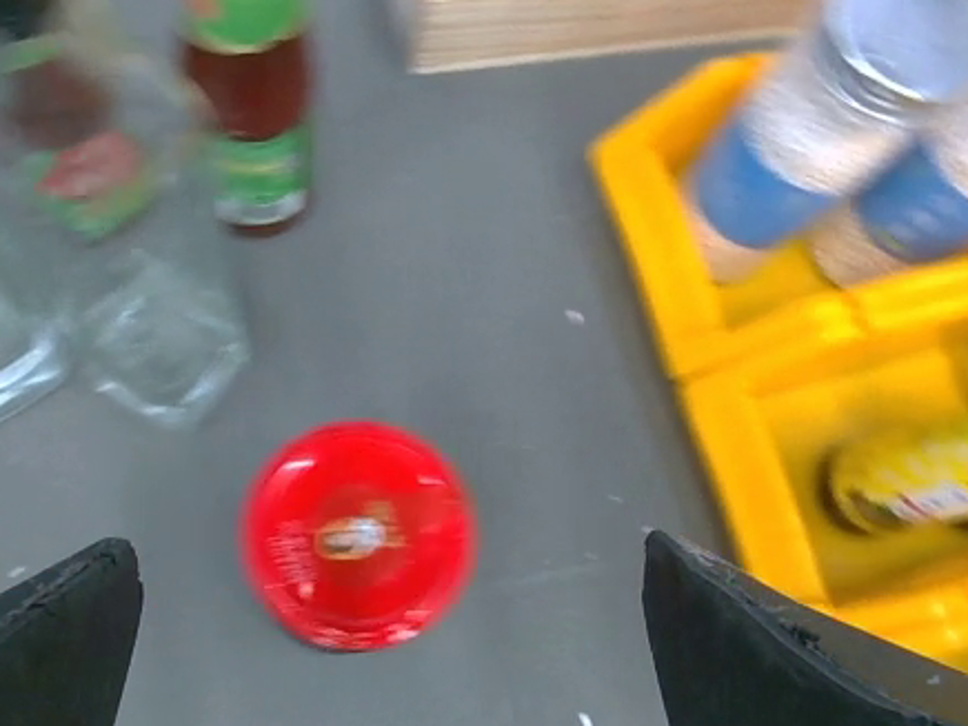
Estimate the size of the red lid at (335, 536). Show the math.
True size ≈ 6.5 cm
Edges: (245, 536), (474, 536)
Apparent size = 474 - 245 = 229 px
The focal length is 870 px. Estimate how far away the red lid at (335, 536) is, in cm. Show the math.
Distance from the camera = focal length × true size / apparent size = 870 × 6.5 / 229 = 24.7 cm
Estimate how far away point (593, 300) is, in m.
0.420
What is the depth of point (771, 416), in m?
0.411
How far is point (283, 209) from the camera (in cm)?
39.1
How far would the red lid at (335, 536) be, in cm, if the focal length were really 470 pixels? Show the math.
Distance from the camera = focal length × true size / apparent size = 470 × 6.5 / 229 = 13.3 cm
